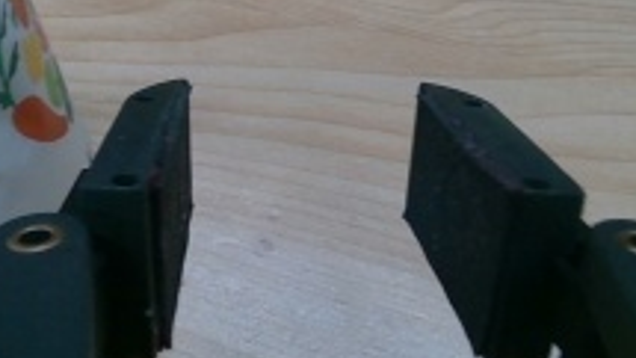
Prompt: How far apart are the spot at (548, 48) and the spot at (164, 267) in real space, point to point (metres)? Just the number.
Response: 0.160

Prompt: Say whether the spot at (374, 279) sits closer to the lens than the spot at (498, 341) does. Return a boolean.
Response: false

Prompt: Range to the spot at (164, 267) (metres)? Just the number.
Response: 0.077

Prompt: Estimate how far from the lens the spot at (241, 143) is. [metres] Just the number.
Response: 0.178

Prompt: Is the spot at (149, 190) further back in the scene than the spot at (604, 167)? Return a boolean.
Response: false

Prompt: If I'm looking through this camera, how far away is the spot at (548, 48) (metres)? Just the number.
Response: 0.200

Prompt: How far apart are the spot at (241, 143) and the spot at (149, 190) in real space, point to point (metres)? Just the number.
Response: 0.105

